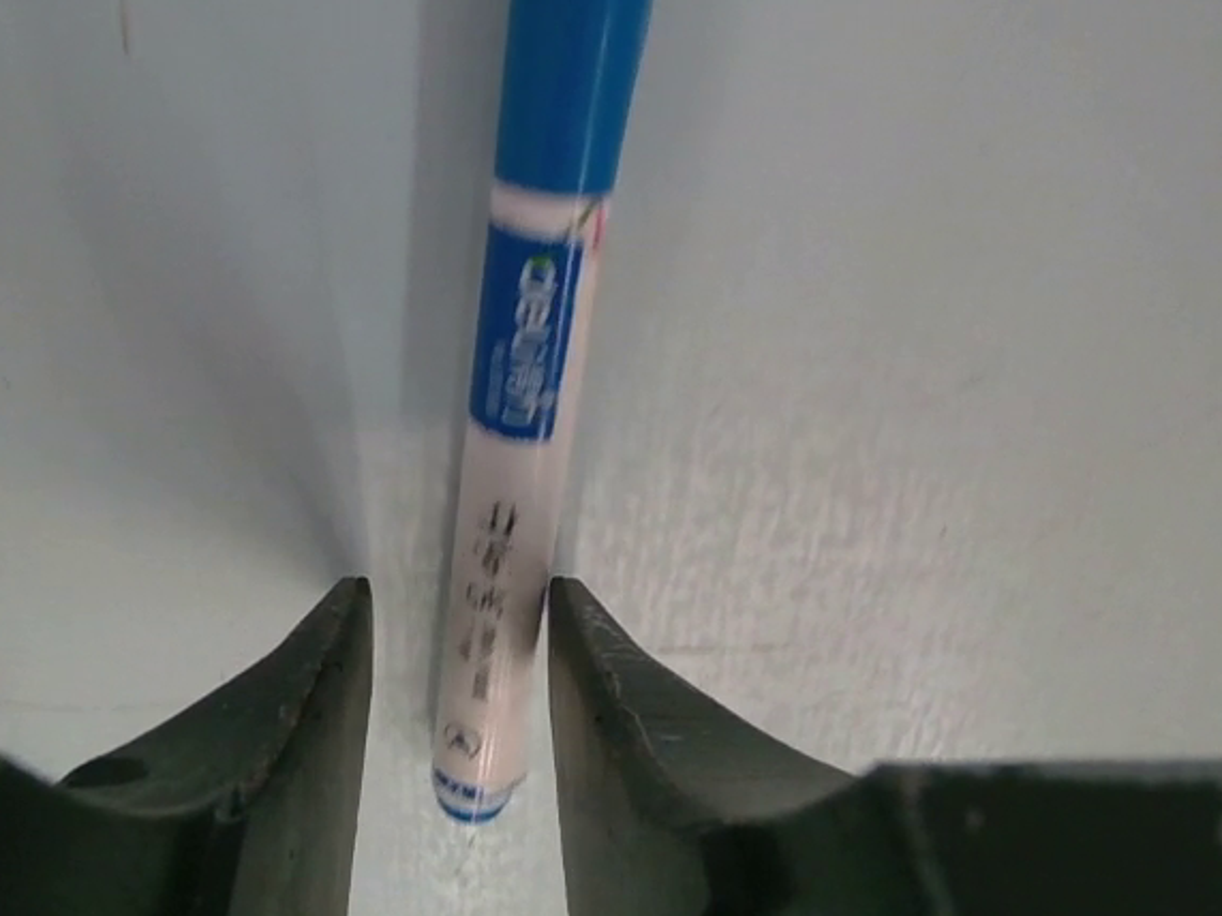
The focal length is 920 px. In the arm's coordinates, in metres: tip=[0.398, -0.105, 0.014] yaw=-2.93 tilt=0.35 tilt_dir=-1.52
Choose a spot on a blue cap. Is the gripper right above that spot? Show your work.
Blue cap: at (578, 13)
Where the gripper would land: (460, 595)
Error right in the image: about 0.013 m
Error up in the image: about 0.084 m
Image right, in the arm's axes = (cos(yaw), sin(yaw)) = (cos(-2.93), sin(-2.93)) = (-0.978, -0.210)
Image up, in the arm's axes = (-sin(yaw), cos(yaw)) = (0.210, -0.978)
Move = error right * image right + error up * image up = 0.013 * (-0.978, -0.210) + 0.084 * (0.210, -0.978) = (0.005, -0.085) m
New position = tip + move = (0.398, -0.105) + (0.005, -0.085) = (0.403, -0.190) m
Length of the move = sqrt(0.005^2 + (-0.085)^2) = 0.085 m
Lined up (within 0.02 m)? 0.085 >= 0.02, so no
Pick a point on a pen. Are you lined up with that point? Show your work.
Pen: at (546, 221)
Where the gripper would land: (460, 595)
Error right in the image: about 0.010 m
Error up in the image: about 0.062 m
Image right, in the arm's axes = (cos(yaw), sin(yaw)) = (cos(-2.93), sin(-2.93)) = (-0.978, -0.210)
Image up, in the arm's axes = (-sin(yaw), cos(yaw)) = (0.210, -0.978)
Move = error right * image right + error up * image up = 0.010 * (-0.978, -0.210) + 0.062 * (0.210, -0.978) = (0.003, -0.063) m
New position = tip + move = (0.398, -0.105) + (0.003, -0.063) = (0.401, -0.168) m
Length of the move = sqrt(0.003^2 + (-0.063)^2) = 0.063 m
Lined up (within 0.02 m)? 0.063 >= 0.02, so no
